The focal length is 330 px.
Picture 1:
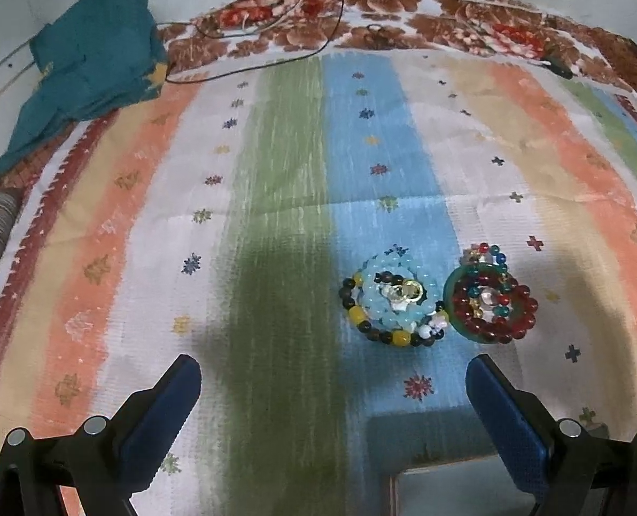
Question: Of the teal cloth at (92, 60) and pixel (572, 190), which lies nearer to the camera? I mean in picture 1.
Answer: pixel (572, 190)

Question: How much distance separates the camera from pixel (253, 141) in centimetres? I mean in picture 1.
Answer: 39.0

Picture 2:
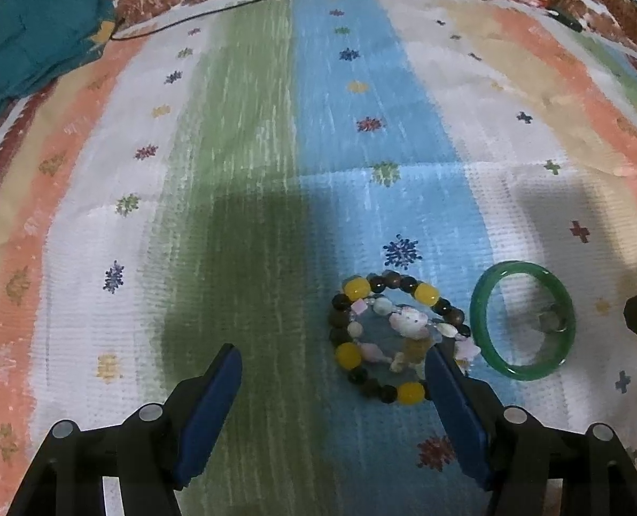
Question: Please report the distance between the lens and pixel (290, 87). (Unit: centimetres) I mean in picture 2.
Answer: 26.6

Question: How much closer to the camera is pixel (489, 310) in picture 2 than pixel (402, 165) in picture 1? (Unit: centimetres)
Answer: 17.4

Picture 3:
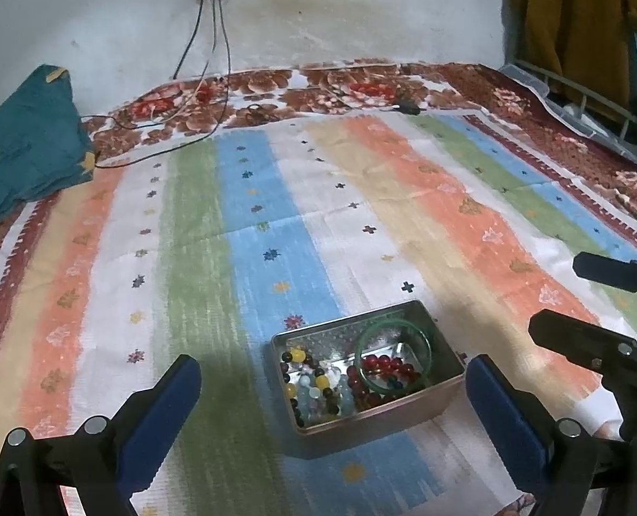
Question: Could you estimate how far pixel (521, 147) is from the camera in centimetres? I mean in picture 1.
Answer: 35.3

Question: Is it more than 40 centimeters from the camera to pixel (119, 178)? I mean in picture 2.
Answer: no

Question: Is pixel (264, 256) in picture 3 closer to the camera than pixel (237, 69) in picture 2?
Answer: no

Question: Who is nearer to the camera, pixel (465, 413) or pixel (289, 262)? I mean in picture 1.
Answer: pixel (465, 413)

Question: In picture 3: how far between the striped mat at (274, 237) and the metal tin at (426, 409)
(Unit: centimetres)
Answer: 30.7

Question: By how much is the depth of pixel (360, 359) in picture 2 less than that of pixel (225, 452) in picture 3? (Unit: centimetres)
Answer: 7.7

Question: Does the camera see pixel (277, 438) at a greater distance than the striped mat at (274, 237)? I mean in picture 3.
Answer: no

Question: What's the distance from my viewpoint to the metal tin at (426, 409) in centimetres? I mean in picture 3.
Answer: 24.0

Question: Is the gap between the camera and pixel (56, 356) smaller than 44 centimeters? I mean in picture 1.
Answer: yes

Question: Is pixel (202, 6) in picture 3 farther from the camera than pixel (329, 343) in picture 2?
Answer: yes

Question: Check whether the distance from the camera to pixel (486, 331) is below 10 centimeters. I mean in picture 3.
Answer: no

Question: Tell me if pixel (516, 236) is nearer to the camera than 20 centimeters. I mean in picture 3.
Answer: no

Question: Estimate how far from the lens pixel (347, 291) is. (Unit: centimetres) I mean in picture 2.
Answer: 18.0

